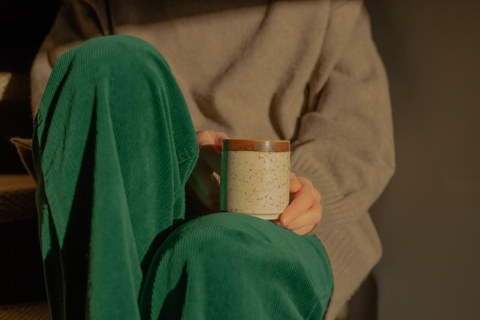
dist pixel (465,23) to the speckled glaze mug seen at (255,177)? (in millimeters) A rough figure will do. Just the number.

471

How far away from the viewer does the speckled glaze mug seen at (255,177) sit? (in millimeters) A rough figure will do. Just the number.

863

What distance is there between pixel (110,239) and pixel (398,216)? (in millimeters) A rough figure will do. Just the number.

677

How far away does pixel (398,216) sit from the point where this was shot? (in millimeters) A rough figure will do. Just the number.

1273

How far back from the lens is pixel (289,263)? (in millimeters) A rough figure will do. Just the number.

791

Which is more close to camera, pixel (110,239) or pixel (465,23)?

pixel (110,239)

